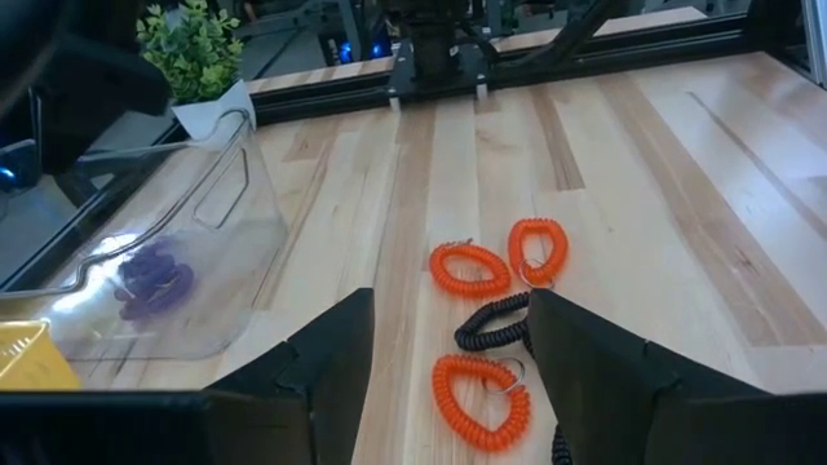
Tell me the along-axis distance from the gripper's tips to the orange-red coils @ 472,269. around 18 centimeters
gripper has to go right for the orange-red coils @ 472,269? yes
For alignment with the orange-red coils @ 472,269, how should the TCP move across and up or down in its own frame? right by 3 centimeters, down by 7 centimeters
